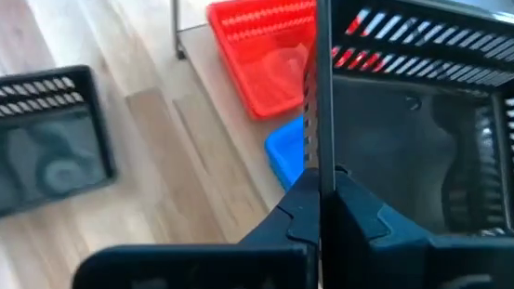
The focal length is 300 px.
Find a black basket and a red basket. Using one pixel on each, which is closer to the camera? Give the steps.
Black basket: at (51, 152), depth ≈ 28.4 cm
Red basket: at (262, 24), depth ≈ 34.8 cm
Comparison: 28.4 < 34.8
Closer: black basket
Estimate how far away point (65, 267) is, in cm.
26.5
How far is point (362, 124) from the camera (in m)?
0.175
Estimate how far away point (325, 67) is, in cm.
10.3
